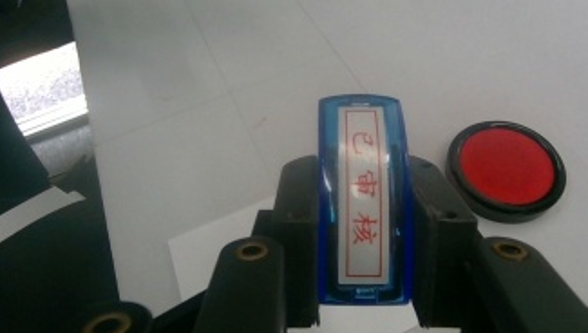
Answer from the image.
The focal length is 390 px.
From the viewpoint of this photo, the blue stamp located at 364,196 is 0.09 m away.
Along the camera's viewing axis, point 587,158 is 0.24 m out.
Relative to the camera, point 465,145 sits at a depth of 0.24 m.
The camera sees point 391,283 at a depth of 0.09 m.
